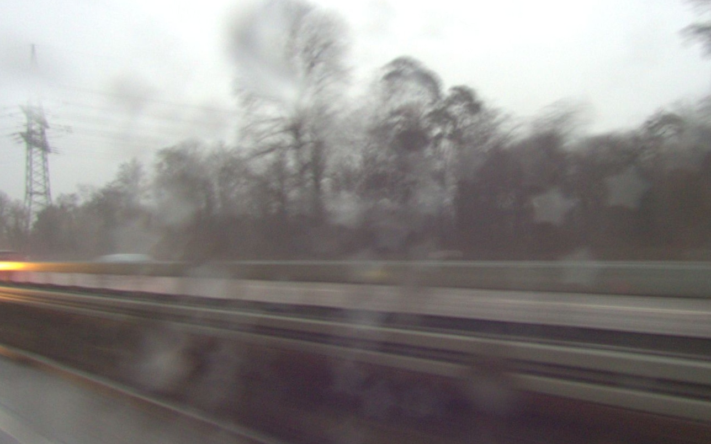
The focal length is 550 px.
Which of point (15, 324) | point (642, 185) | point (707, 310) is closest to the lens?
point (707, 310)

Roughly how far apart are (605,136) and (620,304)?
133ft

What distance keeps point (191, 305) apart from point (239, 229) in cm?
4471

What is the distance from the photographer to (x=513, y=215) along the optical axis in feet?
12.5

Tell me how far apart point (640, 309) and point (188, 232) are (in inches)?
2219

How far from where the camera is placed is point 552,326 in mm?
4112

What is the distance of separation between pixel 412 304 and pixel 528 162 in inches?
1335

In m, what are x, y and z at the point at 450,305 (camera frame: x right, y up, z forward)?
(0.73, -0.63, 4.18)

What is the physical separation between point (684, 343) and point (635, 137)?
137ft

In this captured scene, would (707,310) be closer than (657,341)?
Yes

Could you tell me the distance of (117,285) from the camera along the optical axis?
29.2 ft

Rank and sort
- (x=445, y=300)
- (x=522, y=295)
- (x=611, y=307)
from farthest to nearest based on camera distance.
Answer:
(x=445, y=300)
(x=522, y=295)
(x=611, y=307)

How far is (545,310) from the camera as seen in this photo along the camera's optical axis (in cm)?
377

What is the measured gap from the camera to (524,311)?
13.1 feet

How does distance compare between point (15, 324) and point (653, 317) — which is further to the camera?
point (15, 324)

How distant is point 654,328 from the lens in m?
3.32

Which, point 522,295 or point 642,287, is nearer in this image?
point 642,287

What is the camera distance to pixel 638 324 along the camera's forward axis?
138 inches

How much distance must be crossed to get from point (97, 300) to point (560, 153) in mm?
34705

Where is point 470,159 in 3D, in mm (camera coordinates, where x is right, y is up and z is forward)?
(11841, 6203, 56014)

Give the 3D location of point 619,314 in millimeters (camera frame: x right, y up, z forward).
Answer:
(1688, -576, 3385)

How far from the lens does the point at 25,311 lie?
39.0ft

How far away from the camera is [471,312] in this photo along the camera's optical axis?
427 cm
